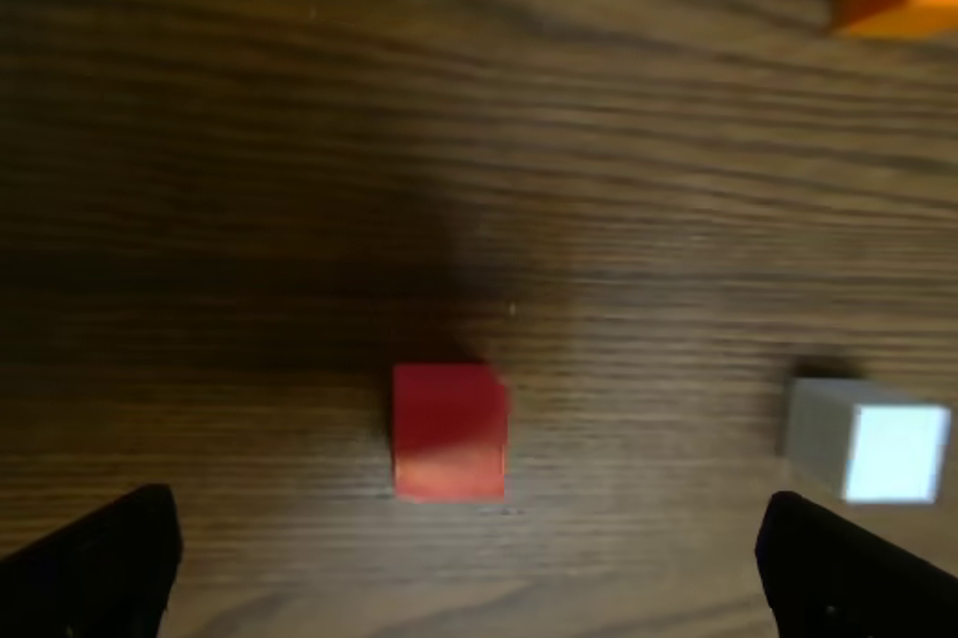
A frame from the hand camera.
the small white cube near 865,441 → the dark wood-grain worktop near 160,192 length ... 190 mm.
width of the small red cube near 451,430 ... 26 mm.
the small white cube near 865,441 camera range ... 155 mm.
distance camera to the dark wood-grain worktop ... 149 mm.
